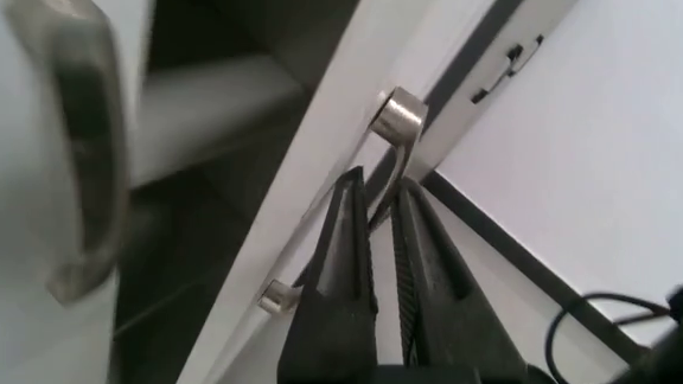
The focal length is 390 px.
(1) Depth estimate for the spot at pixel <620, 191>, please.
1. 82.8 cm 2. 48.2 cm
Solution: 1
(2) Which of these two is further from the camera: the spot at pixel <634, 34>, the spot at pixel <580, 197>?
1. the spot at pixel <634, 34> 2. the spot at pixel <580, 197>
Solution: 2
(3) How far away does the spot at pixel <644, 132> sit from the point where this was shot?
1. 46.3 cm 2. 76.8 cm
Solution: 2
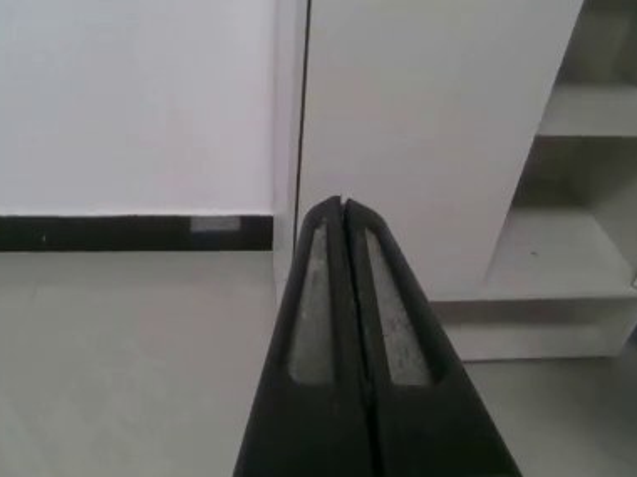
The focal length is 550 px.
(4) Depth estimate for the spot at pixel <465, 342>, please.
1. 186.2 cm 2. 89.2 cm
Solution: 2
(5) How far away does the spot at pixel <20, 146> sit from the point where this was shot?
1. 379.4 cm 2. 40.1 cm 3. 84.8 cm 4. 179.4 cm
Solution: 3
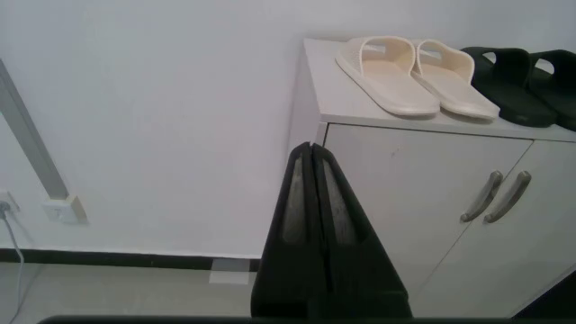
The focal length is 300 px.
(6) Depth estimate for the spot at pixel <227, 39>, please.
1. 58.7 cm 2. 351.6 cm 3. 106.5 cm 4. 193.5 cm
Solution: 1
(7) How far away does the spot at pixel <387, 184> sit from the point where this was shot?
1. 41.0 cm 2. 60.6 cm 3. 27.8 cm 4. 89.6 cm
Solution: 1
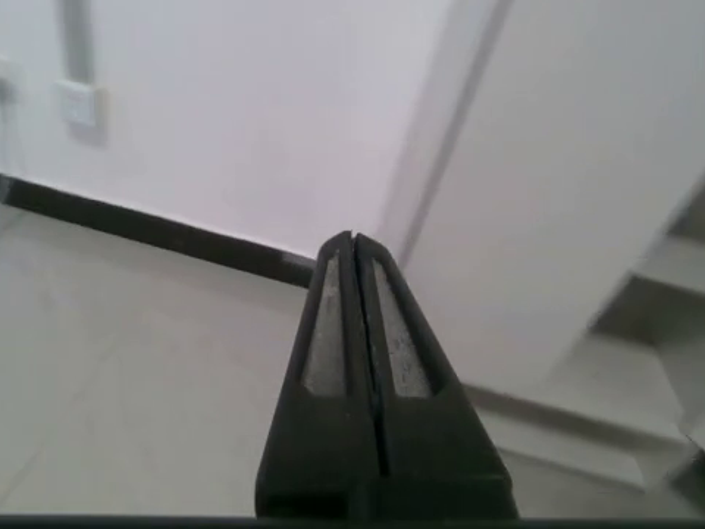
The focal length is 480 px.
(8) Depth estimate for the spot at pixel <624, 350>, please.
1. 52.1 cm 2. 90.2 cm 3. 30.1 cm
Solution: 2
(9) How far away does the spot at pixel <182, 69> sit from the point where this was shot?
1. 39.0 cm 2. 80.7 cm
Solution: 2
